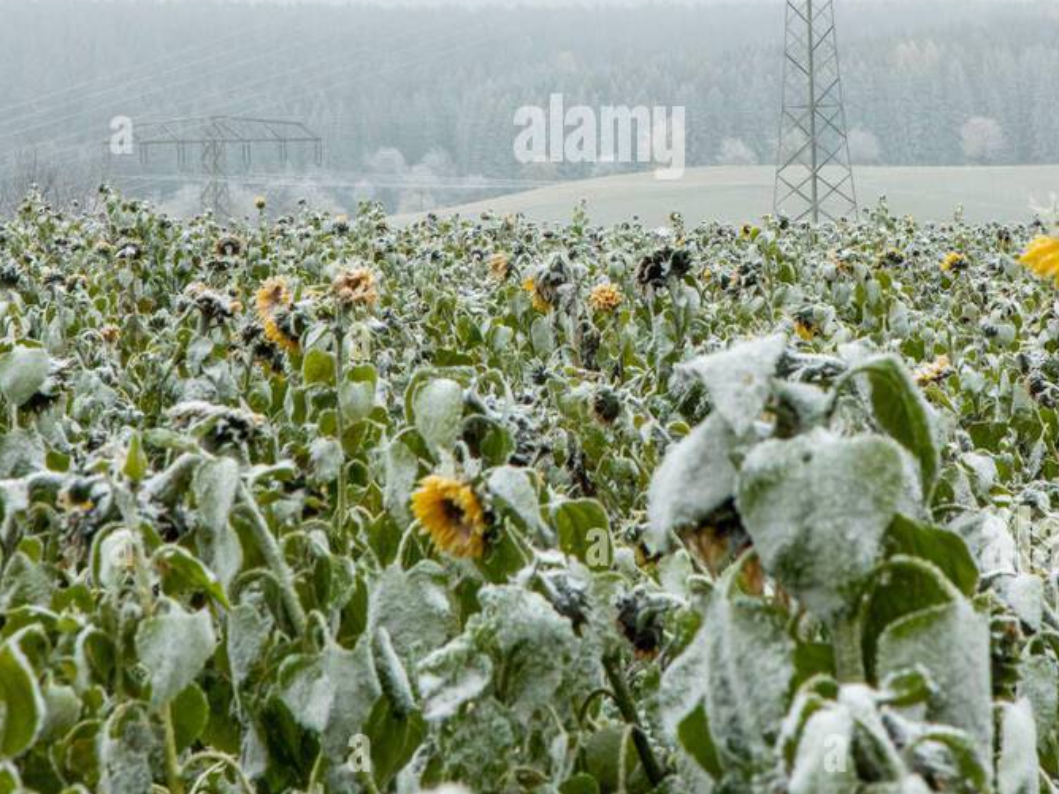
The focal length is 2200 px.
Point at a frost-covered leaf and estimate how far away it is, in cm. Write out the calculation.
Pixel: (825, 511)
Edges: (779, 582), (874, 438)
Apparent size = sqrt((874 - 779)^2 + (582 - 438)^2) = 173 px
True size: about 13.8 cm
Distance from the camera = focal length * true size / apparent size = 2200 * 13.8 / 173 = 175.5 cm
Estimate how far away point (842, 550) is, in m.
1.76
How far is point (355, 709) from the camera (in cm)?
247.2
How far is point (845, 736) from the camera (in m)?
1.61
